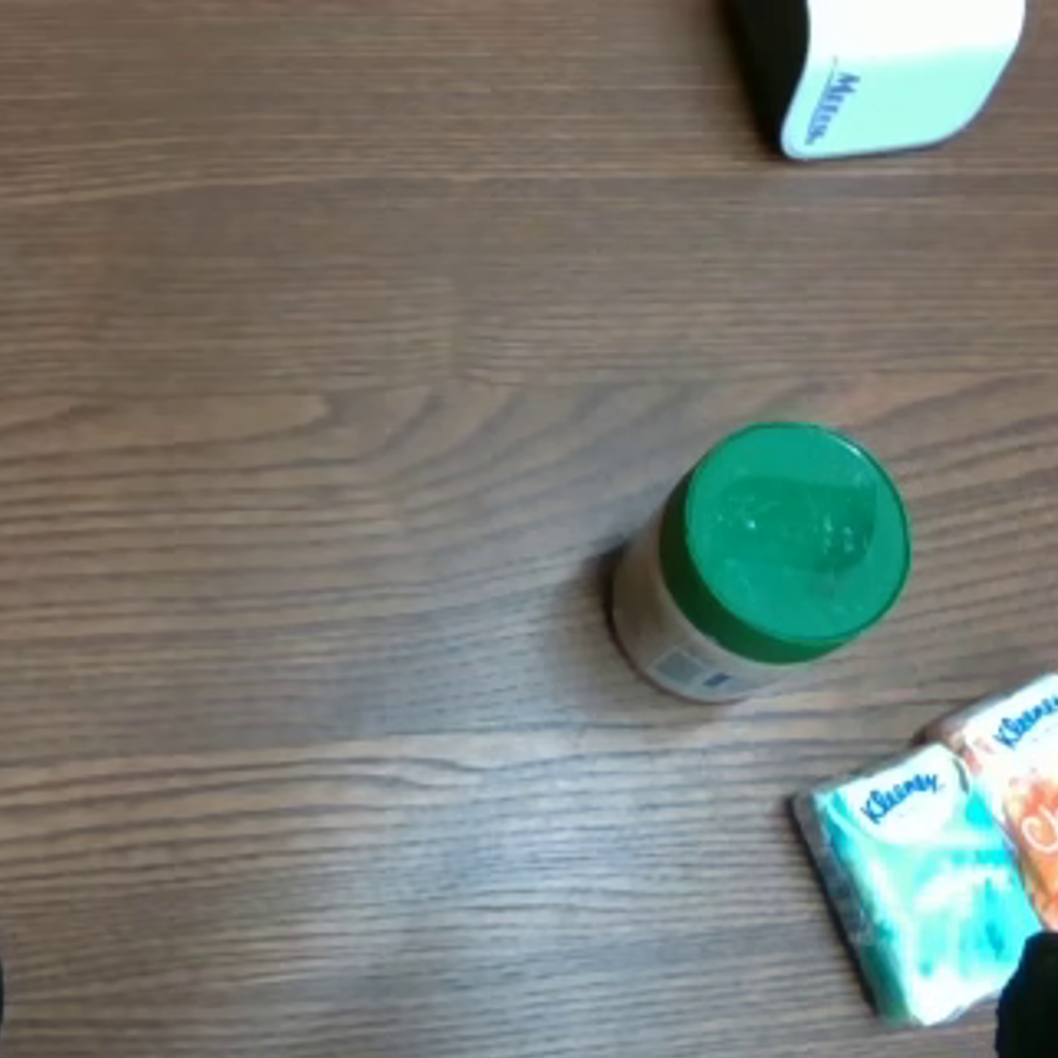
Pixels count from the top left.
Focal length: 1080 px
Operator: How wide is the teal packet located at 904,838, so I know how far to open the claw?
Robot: about 5.5 centimetres
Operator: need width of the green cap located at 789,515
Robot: about 6.9 centimetres
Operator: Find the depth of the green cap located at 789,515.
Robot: about 29.2 centimetres
